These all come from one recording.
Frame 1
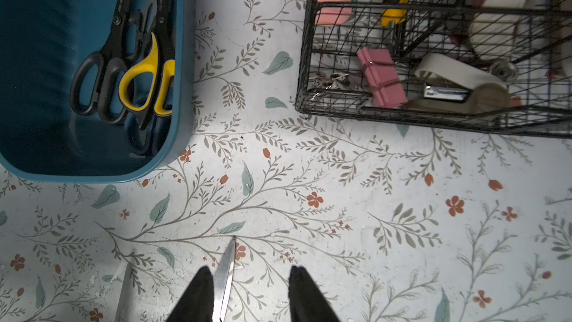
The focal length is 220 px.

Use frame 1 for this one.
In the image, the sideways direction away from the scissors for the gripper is right.
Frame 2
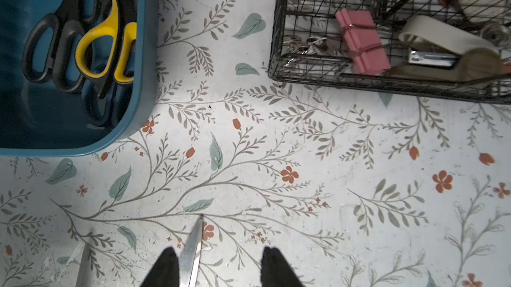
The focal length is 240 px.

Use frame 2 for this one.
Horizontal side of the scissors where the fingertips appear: right
